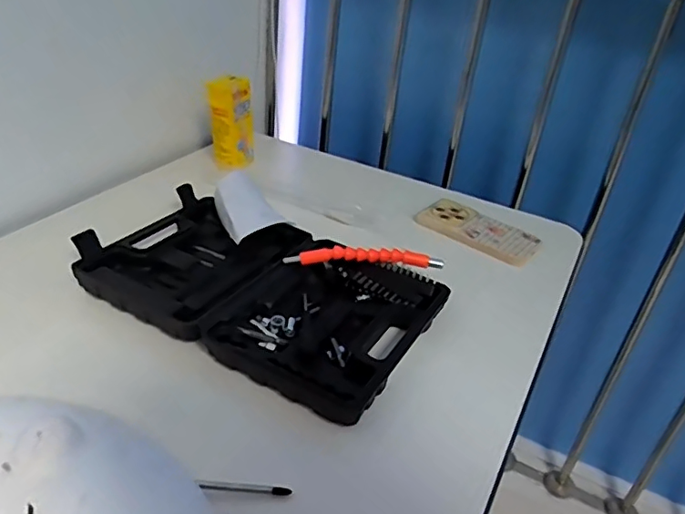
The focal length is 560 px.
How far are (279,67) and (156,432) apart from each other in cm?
84.5

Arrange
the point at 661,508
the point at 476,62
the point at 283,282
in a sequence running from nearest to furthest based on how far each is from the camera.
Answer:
the point at 283,282 < the point at 476,62 < the point at 661,508

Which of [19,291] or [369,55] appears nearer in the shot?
[19,291]

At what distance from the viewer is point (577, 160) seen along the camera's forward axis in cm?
95.6

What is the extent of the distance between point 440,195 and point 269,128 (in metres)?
0.403

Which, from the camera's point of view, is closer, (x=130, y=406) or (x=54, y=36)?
(x=130, y=406)

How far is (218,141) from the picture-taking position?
0.849 m

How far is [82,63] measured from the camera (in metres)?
1.083

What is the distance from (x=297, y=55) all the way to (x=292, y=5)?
0.091m

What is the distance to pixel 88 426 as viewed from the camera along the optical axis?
0.267 metres

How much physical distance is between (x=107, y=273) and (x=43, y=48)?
0.714 metres

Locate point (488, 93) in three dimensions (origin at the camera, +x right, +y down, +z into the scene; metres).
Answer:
(0.238, -0.266, 0.911)

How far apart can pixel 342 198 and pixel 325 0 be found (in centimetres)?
34.6

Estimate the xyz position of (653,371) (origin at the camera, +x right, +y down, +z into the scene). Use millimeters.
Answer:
(660, 243, 1187)

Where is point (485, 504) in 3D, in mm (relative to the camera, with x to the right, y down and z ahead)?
(106, 184, 416)

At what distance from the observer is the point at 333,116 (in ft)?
3.407

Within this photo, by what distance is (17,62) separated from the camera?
1.053m

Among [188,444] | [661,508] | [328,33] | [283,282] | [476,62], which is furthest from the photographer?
[661,508]

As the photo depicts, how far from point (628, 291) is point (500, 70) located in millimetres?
668

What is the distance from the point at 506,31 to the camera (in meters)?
0.864

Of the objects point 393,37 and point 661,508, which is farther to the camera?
point 661,508

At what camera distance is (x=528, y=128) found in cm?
93.2

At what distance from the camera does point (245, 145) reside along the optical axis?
86.4cm
